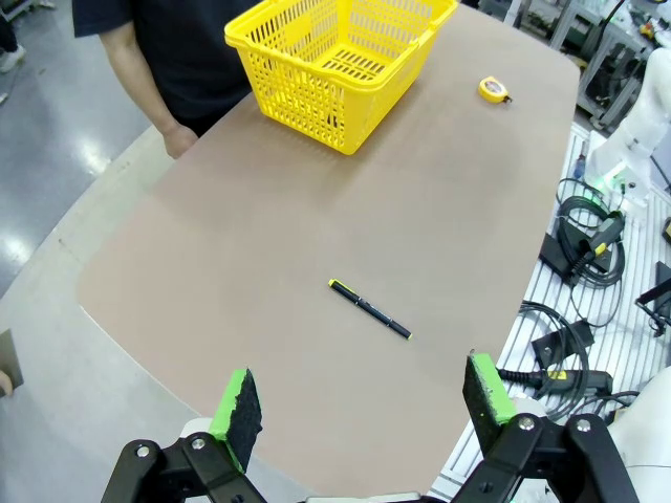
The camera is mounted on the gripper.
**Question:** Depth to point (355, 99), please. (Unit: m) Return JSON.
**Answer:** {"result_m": 0.46}

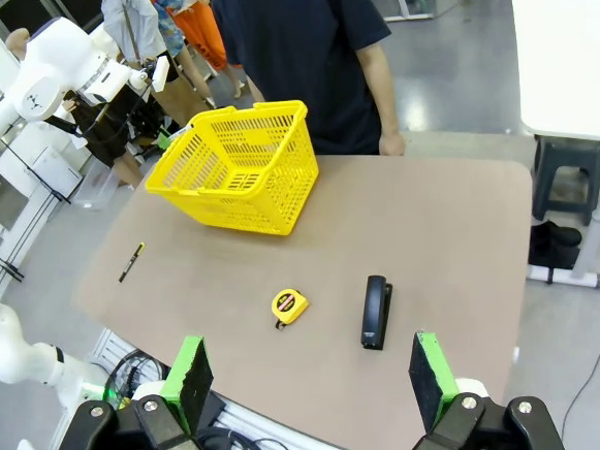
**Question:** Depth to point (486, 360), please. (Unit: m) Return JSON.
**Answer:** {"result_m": 0.49}

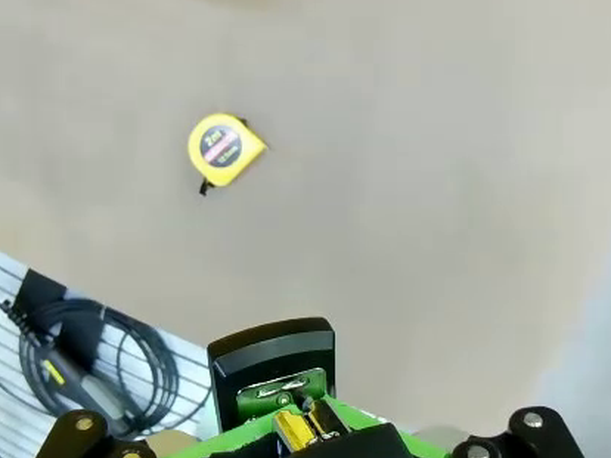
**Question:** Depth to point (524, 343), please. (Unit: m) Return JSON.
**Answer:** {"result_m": 0.53}

